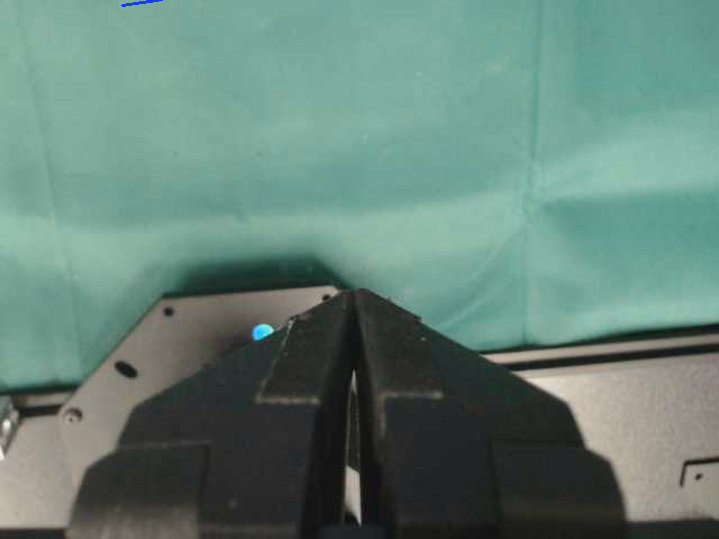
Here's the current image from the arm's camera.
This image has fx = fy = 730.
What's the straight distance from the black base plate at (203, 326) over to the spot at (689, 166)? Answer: About 26.0 cm.
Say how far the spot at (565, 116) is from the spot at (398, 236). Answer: About 10.0 cm, straight-line.
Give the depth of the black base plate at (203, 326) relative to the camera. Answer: The camera is 36.4 cm from the black base plate at (203, 326).
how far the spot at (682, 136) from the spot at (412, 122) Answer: About 13.9 cm.
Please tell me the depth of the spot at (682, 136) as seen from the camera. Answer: The camera is 36.7 cm from the spot at (682, 136).
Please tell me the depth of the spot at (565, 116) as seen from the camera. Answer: That's 35.5 cm.
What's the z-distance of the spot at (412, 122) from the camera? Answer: Estimated at 34.7 cm.
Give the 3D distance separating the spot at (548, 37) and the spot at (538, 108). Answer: Close to 3.3 cm.
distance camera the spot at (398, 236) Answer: Approximately 36.9 cm.
